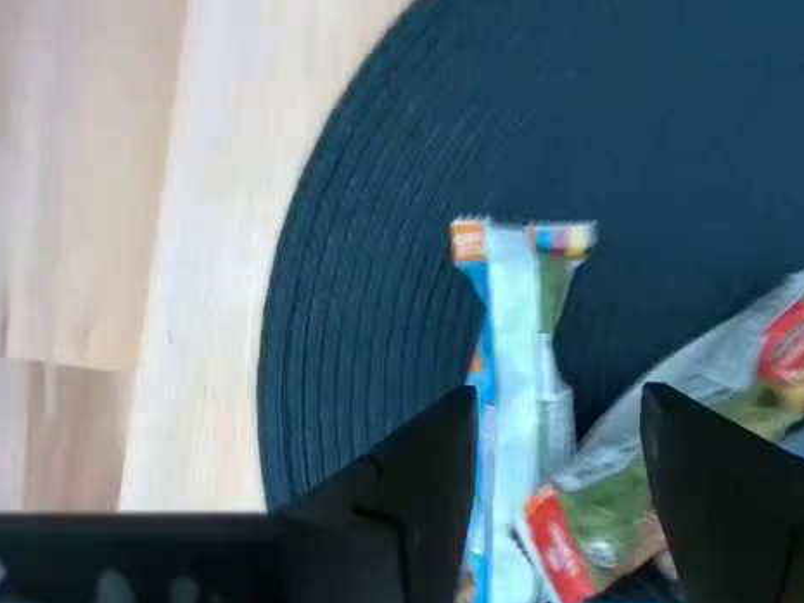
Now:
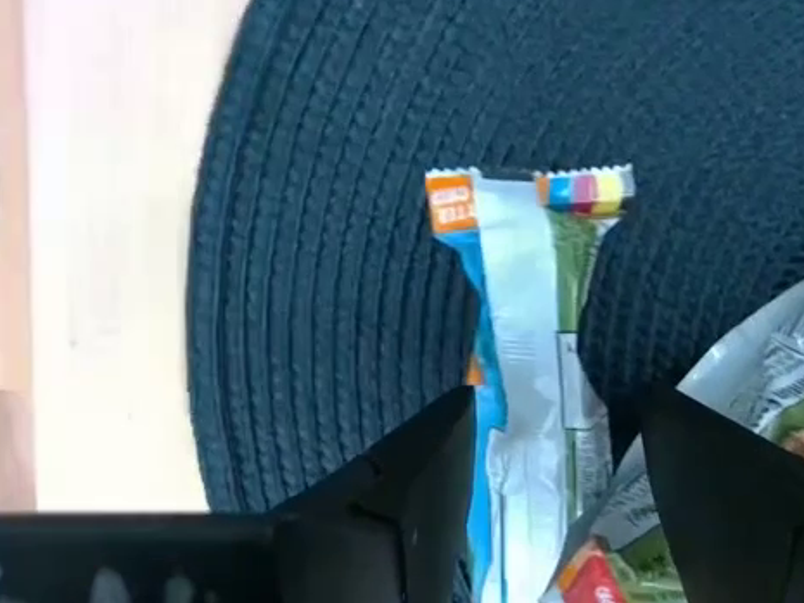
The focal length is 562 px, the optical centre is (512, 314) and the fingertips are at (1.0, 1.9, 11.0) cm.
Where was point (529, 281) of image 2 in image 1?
[520, 297]
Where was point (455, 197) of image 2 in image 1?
[471, 239]
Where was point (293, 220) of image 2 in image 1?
[350, 253]
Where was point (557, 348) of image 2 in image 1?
[537, 343]
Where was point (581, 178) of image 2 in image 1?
[559, 232]
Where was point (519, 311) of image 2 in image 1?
[511, 318]
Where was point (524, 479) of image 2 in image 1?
[505, 443]
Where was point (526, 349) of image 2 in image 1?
[514, 344]
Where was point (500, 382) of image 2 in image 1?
[494, 368]
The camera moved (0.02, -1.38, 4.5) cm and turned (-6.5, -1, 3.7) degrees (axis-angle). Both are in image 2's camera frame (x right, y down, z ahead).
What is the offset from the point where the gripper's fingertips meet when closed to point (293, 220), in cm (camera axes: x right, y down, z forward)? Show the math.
Same point in image 1: (350, 253)
Lens distortion: small
With the camera's turn undone = (350, 253) rotated by (6.5, 1, -3.7) degrees = (352, 198)
Disparity in x = 352 - 293 = 59 px
Pixels from centre = 352 - 512 = -160 px
Depth = (focal length * move right - pixels from centre * move ahead) / disparity = (562 * 0.02 - (-160) * 4.5) / 59 = (11.24 - (-720)) / 59 = 731.24 / 59 = 12.4 cm
Right of the camera = (x - centre x) * depth / focal length = (293 - 512) * 12.4 / 562 = -4.8 cm
Down from the camera = (y - centre y) * depth / focal length = (220 - 314) * 12.4 / 562 = -2.1 cm
From the fingertips = (right, down, depth) - fingertips = (-4.8, -2.1, 12.4) - (1.0, 1.9, 11.0) = (-5.8, -4.0, 1.4) cm
Between the fingers? no
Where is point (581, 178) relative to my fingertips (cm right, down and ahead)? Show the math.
Same point in image 1: (559, 232)
Lens distortion: small, but the parallax is too slight for a reliable depth
Depth ~ 11.2 cm
Right of the camera = (x - centre x) * depth / focal length = (581 - 512) * 11.2 / 562 = 1.4 cm
Down from the camera = (y - centre y) * depth / focal length = (178 - 314) * 11.2 / 562 = -2.7 cm
From the fingertips = (right, down, depth) - fingertips = (1.4, -2.7, 11.2) - (1.0, 1.9, 11.0) = (0.4, -4.6, 0.2) cm
Between the fingers? no
